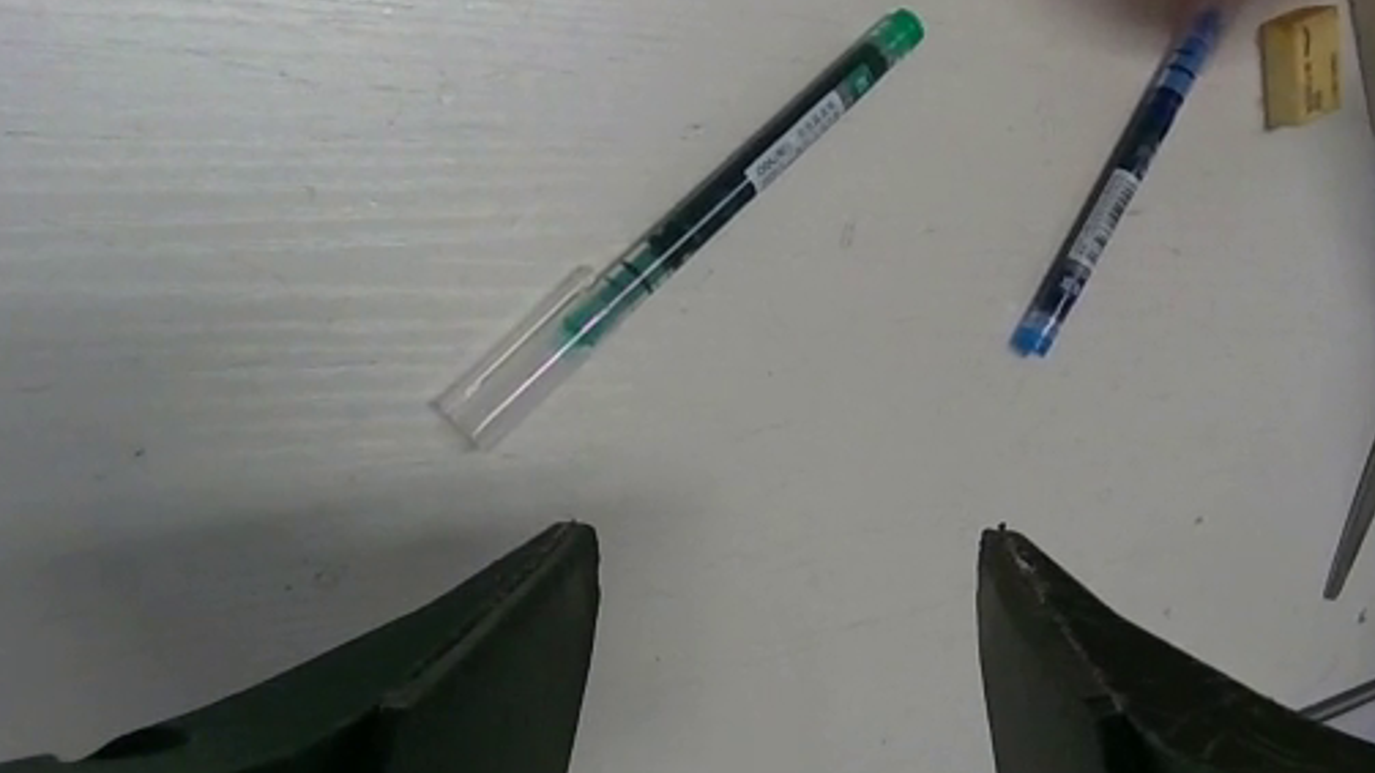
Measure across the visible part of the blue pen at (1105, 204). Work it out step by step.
Real size ≈ 11.8 cm
Edge pixels: (1023, 356), (1215, 3)
Size in the image = sqrt((1215 - 1023)^2 + (356 - 3)^2) = 402 px
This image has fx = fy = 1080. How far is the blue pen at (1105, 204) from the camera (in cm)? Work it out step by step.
Distance = focal length * real size / size in the image = 1080 * 11.8 / 402 = 31.7 cm
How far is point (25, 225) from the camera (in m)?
0.18
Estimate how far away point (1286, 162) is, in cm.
35.2
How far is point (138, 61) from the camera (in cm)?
18.0
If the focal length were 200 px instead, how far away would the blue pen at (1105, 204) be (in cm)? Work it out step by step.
Distance = focal length * real size / size in the image = 200 * 11.8 / 402 = 5.9 cm
